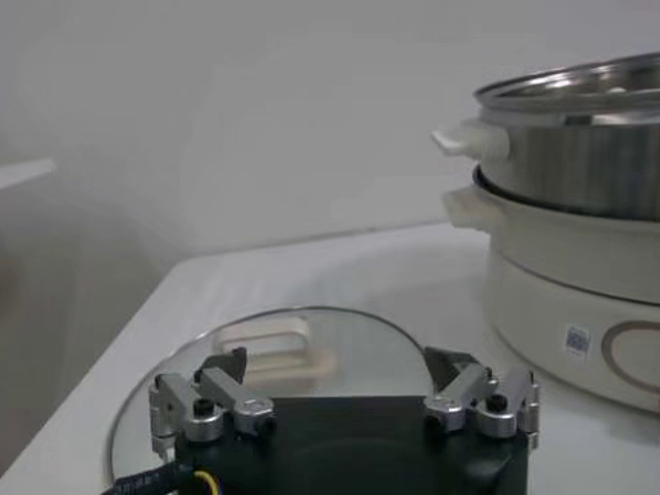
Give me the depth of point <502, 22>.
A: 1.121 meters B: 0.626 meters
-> B
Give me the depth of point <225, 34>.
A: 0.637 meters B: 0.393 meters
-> A
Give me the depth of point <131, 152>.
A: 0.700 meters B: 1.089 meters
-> A
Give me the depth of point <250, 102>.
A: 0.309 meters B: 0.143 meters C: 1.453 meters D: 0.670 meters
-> D
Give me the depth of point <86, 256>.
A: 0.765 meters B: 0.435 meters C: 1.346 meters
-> A
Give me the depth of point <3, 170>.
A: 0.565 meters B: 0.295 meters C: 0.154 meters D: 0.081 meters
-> A
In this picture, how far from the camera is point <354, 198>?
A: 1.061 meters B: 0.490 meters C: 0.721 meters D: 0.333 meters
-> C
